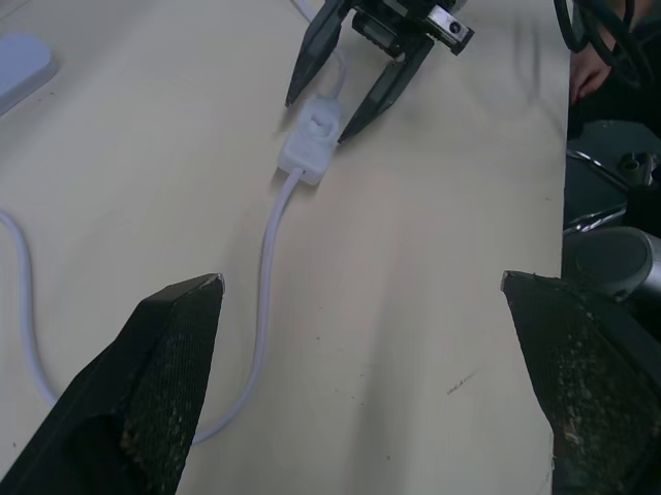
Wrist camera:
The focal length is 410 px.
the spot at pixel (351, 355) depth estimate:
7.2 in.
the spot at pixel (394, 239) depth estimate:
8.5 in.
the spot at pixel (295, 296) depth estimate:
7.6 in.
